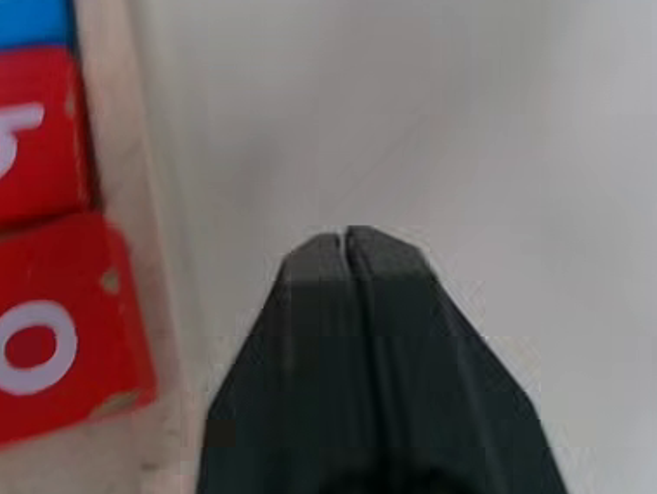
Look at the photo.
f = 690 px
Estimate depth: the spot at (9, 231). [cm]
11.5 cm

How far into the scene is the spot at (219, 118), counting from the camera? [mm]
128 mm

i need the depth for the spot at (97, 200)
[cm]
11.9 cm

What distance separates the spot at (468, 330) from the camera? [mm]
77 mm

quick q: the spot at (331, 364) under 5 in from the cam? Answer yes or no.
Yes

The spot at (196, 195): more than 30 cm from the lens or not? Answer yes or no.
No

